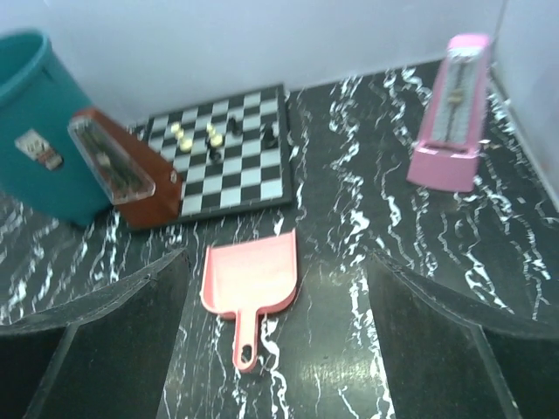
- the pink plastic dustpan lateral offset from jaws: Left: 1.7 inches.
